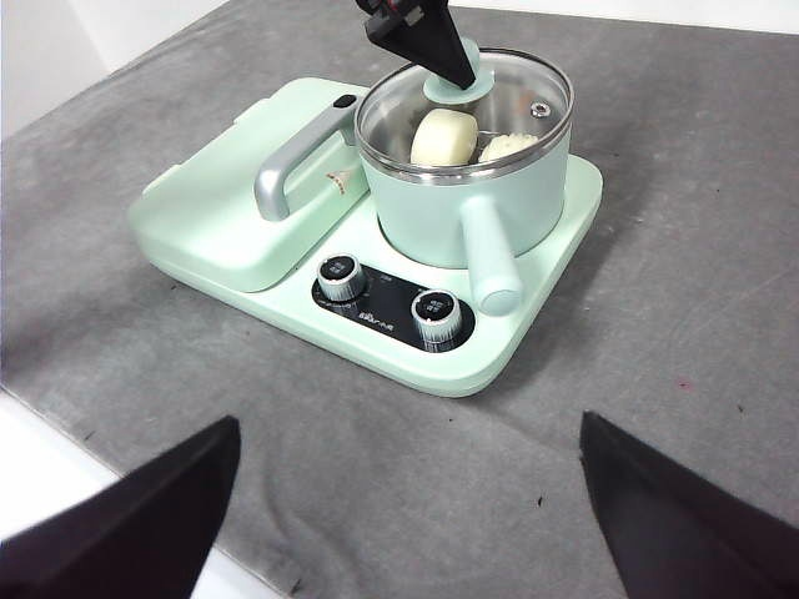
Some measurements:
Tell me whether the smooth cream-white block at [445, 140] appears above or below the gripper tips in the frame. The smooth cream-white block at [445, 140] appears above the gripper tips in the frame.
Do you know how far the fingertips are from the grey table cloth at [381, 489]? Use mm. About 274 mm from the grey table cloth at [381, 489].
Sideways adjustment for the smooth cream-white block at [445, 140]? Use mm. 27 mm right, more or less.
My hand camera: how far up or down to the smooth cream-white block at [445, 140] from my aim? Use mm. It's 29 mm up.
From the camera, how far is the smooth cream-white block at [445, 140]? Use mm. Maybe 423 mm.
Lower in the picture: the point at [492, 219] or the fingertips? In the picture, the fingertips appear lower than the point at [492, 219].
